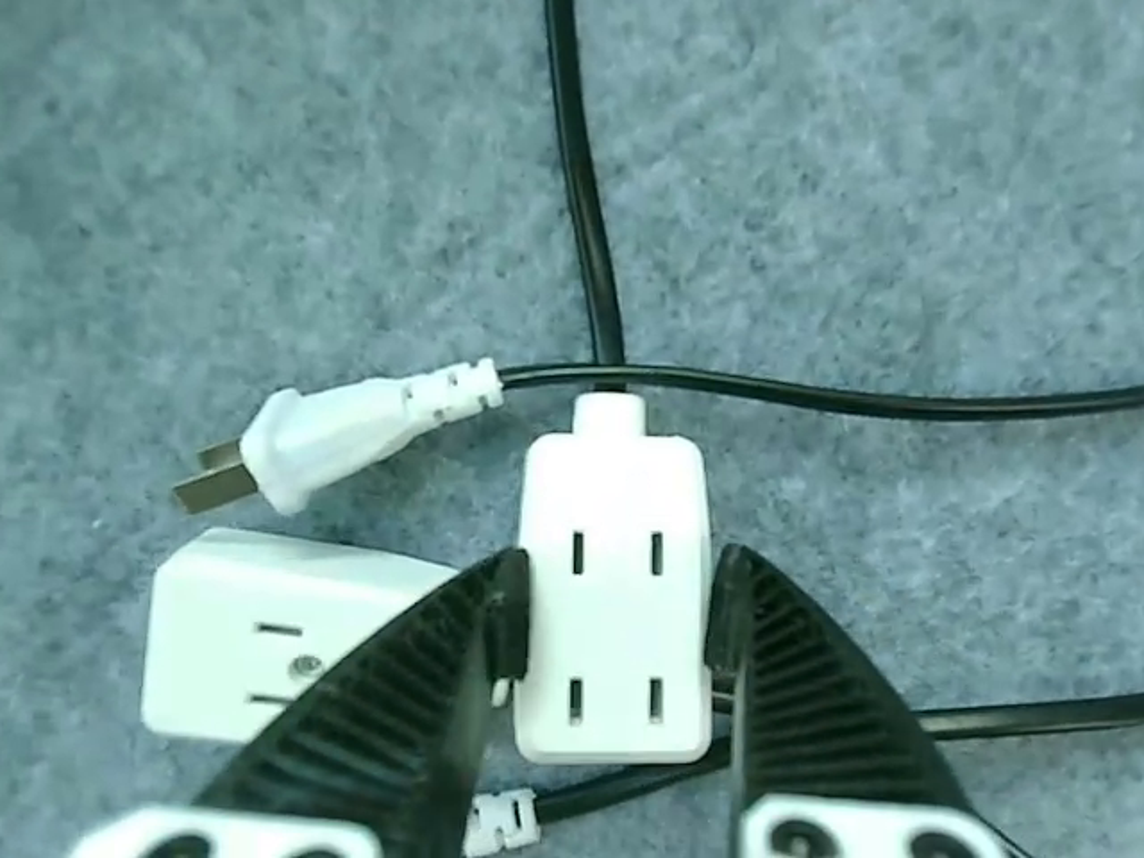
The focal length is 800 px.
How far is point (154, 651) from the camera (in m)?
0.129
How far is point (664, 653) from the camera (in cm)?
12.1
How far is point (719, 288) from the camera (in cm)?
14.0
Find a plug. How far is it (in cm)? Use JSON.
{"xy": [331, 440], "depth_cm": 13.1}
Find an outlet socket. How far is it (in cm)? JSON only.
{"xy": [612, 508], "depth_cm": 12.2}
